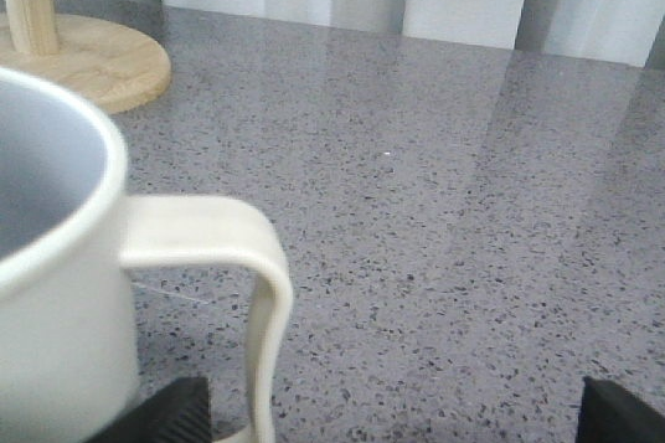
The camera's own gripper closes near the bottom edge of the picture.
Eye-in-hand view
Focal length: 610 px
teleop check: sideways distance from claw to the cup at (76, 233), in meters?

Left 0.040 m.

